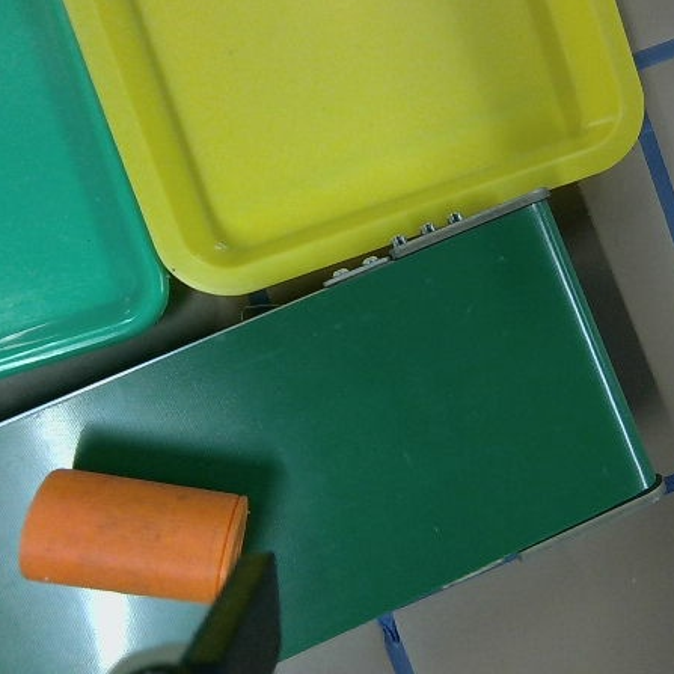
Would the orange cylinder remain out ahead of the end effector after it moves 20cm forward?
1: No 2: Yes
1
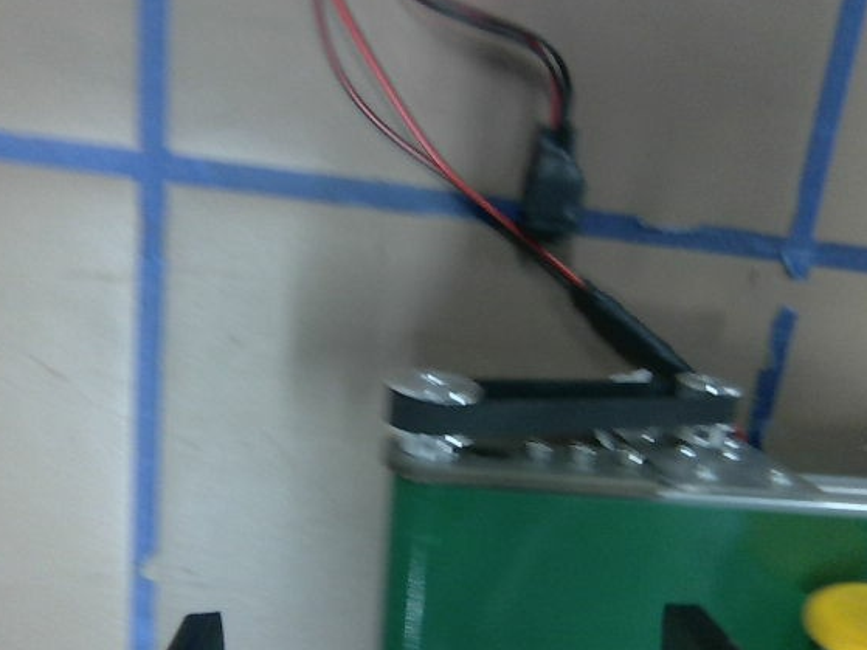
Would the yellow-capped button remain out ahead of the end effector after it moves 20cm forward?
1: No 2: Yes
1
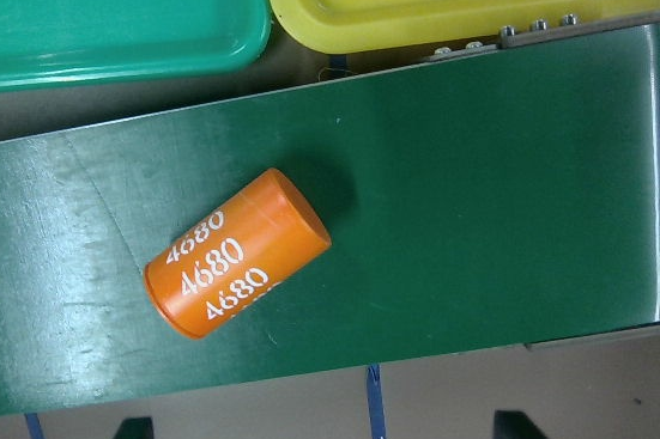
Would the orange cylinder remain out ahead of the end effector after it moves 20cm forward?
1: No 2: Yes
1
